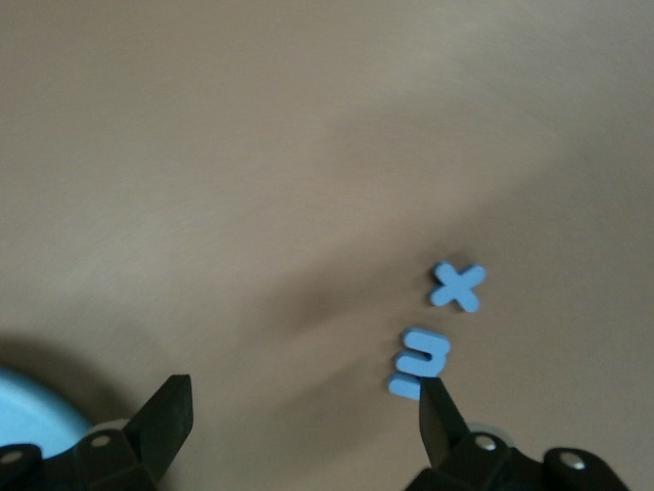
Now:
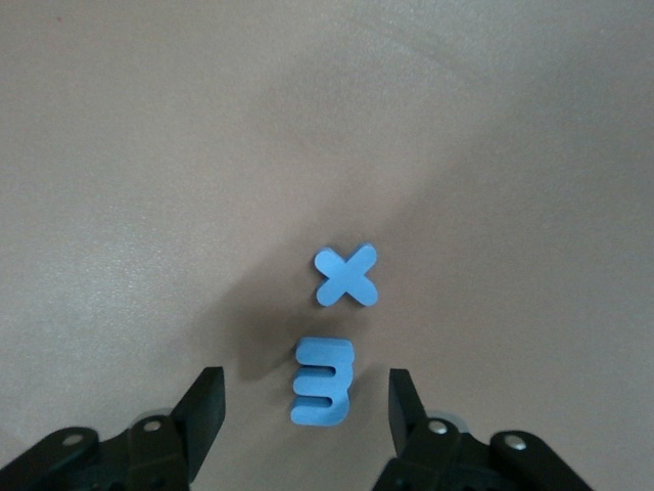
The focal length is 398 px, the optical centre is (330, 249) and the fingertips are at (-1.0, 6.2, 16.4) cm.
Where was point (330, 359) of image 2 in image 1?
[430, 347]
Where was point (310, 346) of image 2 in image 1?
[416, 334]
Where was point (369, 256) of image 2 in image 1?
[479, 274]
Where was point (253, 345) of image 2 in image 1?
[369, 325]
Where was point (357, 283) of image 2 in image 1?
[464, 294]
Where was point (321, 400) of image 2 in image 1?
[415, 378]
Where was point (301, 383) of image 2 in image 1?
[404, 361]
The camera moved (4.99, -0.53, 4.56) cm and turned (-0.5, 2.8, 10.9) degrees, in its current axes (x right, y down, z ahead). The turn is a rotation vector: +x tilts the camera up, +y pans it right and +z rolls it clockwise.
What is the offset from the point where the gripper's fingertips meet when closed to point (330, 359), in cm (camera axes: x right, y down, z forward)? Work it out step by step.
Same point in image 1: (430, 347)
Lens distortion: small
Without the rotation = (430, 347) rotated by (0.5, -2.8, -10.9) degrees = (426, 324)
Shift in x = 426 - 330 = 96 px
Pixels from centre = 426 - 330 = 96 px
Depth = (focal length * move right - pixels from centre * move ahead) / shift = (398 * 4.99 - 96 * 4.56) / 96 = (1986.02 - 437.76) / 96 = 1548.26 / 96 = 16.1 cm
Right of the camera = (x - centre x) * depth / focal length = (330 - 330) * 16.1 / 398 = 0.0 cm
Down from the camera = (y - centre y) * depth / focal length = (359 - 249) * 16.1 / 398 = 4.4 cm
Offset = (right, down, depth) - fingertips = (0.0, 4.4, 16.1) - (-1.0, 6.2, 16.4) = (1.0, -1.8, -0.3) cm
Would closing now pinch that exact spot? maybe
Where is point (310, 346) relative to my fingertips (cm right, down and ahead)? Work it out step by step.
Same point in image 1: (416, 334)
Lens distortion: small
Without the rotation = (416, 334) rotated by (0.5, -2.8, -10.9) degrees = (410, 314)
Shift in x = 410 - 310 = 100 px
Pixels from centre = 410 - 330 = 80 px
Depth = (focal length * move right - pixels from centre * move ahead) / shift = (398 * 4.99 - 80 * 4.56) / 100 = (1986.02 - 364.8) / 100 = 1621.22 / 100 = 16.2 cm
Right of the camera = (x - centre x) * depth / focal length = (310 - 330) * 16.2 / 398 = -0.8 cm
Down from the camera = (y - centre y) * depth / focal length = (346 - 249) * 16.2 / 398 = 3.9 cm
Offset = (right, down, depth) - fingertips = (-0.8, 3.9, 16.2) - (-1.0, 6.2, 16.4) = (0.2, -2.3, -0.2) cm
Would closing now pinch that exact spot? no
